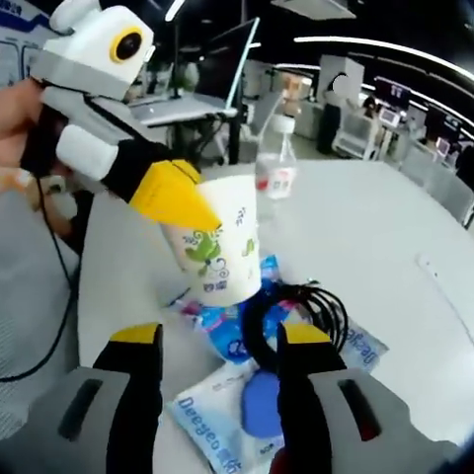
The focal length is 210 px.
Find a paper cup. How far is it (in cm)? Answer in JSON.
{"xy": [219, 262], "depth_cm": 12.4}
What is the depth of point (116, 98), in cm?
12.8
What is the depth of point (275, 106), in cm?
117.0
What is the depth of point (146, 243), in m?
0.306
